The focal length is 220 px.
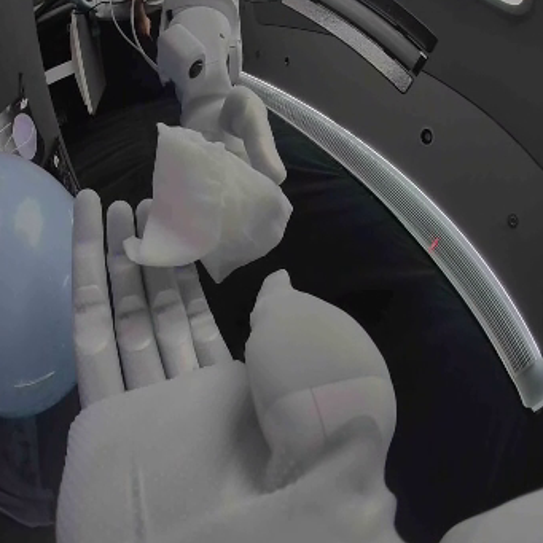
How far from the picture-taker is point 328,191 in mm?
1251

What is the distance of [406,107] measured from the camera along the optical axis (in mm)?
988

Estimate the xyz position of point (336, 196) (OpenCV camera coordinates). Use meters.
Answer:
(0.400, -0.358, 1.244)

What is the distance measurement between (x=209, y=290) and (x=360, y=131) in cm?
130.6

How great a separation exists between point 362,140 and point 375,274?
0.802 meters

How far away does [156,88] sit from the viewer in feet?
5.844

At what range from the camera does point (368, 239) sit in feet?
3.623

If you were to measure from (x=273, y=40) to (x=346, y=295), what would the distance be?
2.001 meters

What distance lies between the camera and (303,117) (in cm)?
160.9

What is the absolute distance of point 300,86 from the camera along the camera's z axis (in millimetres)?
1574

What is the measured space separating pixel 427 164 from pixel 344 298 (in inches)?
32.78

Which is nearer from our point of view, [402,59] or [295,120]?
[402,59]

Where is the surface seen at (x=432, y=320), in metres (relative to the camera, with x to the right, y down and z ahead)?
(0.804, 0.196, 0.903)

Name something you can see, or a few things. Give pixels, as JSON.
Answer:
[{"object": "mask", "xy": [210, 214]}]

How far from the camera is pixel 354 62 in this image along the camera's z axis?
1.137 m

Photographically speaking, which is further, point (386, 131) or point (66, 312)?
point (386, 131)

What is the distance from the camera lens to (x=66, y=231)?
10.3 cm

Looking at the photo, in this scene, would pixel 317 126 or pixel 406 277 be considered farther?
pixel 317 126
